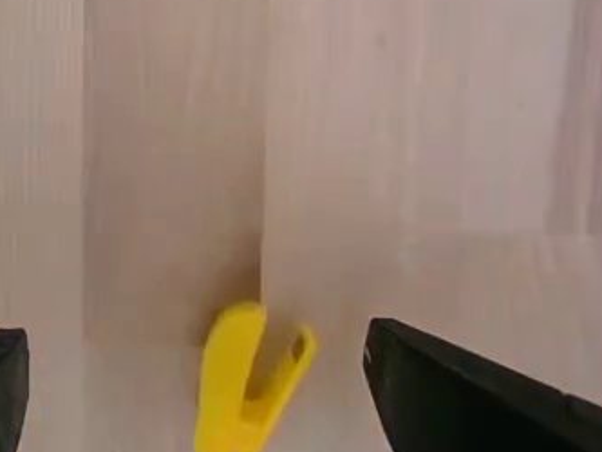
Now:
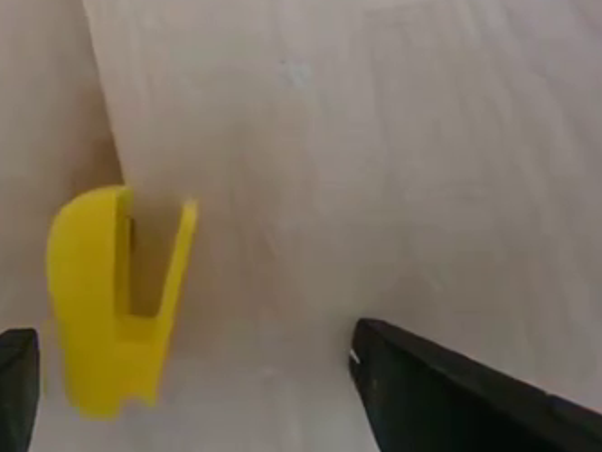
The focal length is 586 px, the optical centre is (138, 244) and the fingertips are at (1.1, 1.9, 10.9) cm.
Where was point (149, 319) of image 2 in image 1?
[259, 404]
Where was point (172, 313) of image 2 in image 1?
[281, 409]
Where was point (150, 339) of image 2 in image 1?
[262, 424]
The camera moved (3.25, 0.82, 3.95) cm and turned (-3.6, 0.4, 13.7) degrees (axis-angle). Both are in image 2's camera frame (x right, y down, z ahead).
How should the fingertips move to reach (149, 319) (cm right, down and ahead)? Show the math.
Same point in image 1: (259, 404)
Lens distortion: small
With the camera's turn undone = (259, 404) rotated by (3.6, -0.4, -13.7) degrees = (283, 333)
Disparity in x = 283 − 149 = 134 px
Pixels from centre = 283 − 138 = 145 px
Depth = (focal length × move right − pixels from centre × move ahead) / disparity = (586 × 3.25 − 145 × 3.95) / 134 = (1904.5 − 572.75) / 134 = 1331.75 / 134 = 9.9 cm
Right of the camera = (x − centre x) × depth / focal length = (149 − 138) × 9.9 / 586 = 0.2 cm
Down from the camera = (y − centre y) × depth / focal length = (319 − 244) × 9.9 / 586 = 1.3 cm
From the fingertips = (right, down, depth) − fingertips = (0.2, 1.3, 9.9) − (1.1, 1.9, 10.9) = (-0.9, -0.6, -1.0) cm
Would closing now pinch that exact spot? yes
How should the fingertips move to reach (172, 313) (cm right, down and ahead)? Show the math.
Same point in image 1: (281, 409)
Lens distortion: small
With the camera's turn undone = (281, 409) rotated by (3.6, -0.4, -13.7) degrees = (305, 333)
Disparity in x = 305 − 172 = 133 px
Pixels from centre = 305 − 138 = 167 px
Depth = (focal length × move right − pixels from centre × move ahead) / disparity = (586 × 3.25 − 167 × 3.95) / 133 = (1904.5 − 659.65) / 133 = 1244.85 / 133 = 9.4 cm
Right of the camera = (x − centre x) × depth / focal length = (172 − 138) × 9.4 / 586 = 0.5 cm
Down from the camera = (y − centre y) × depth / focal length = (313 − 244) × 9.4 / 586 = 1.1 cm
From the fingertips = (right, down, depth) − fingertips = (0.5, 1.1, 9.4) − (1.1, 1.9, 10.9) = (-0.6, -0.8, -1.5) cm
Would closing now pinch that exact spot? maybe
